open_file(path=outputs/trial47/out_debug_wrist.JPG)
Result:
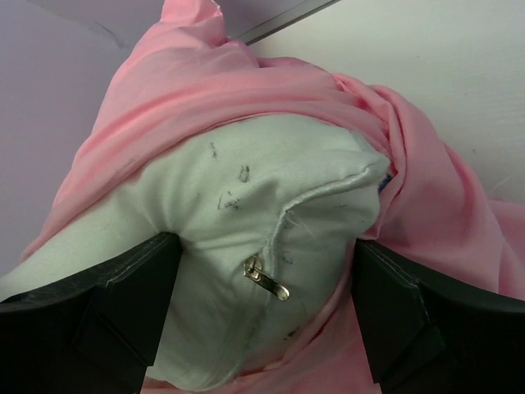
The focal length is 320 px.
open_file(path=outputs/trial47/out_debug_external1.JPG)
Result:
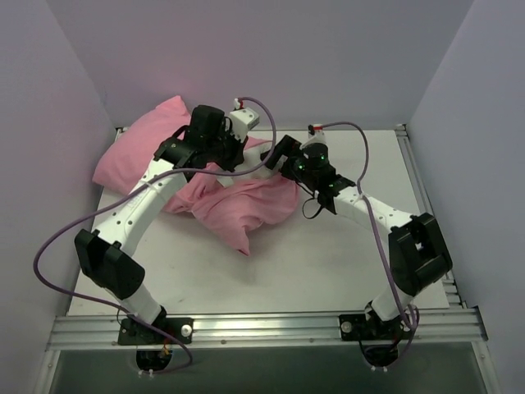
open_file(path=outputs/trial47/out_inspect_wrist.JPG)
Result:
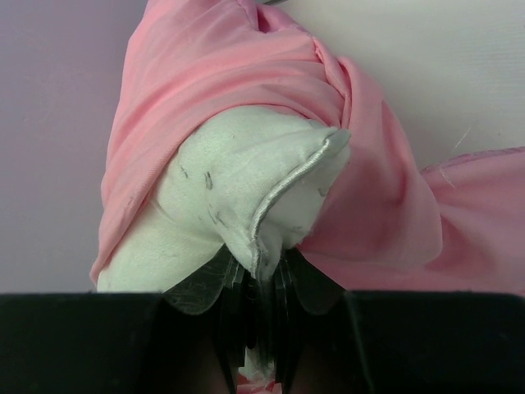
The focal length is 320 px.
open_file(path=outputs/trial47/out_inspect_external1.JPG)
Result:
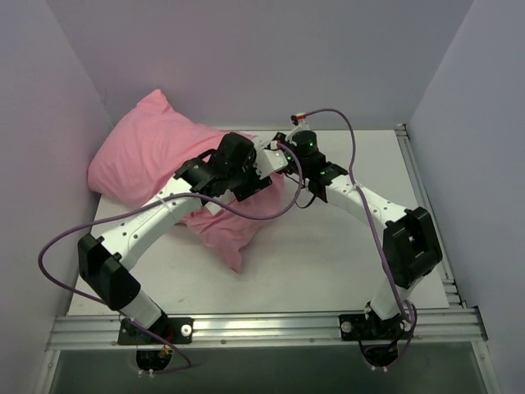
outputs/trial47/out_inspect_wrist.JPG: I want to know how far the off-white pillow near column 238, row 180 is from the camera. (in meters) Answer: Around 0.101 m
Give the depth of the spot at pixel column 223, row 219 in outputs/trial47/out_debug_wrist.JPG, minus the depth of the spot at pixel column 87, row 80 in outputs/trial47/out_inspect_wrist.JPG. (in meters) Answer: -0.460 m
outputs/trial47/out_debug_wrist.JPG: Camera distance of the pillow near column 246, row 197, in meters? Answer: Around 0.109 m
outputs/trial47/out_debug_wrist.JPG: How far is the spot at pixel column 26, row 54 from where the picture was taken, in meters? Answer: Around 0.569 m
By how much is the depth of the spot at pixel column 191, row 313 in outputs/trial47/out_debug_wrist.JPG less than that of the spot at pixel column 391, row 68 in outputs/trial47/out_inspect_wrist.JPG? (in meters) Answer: 0.191 m
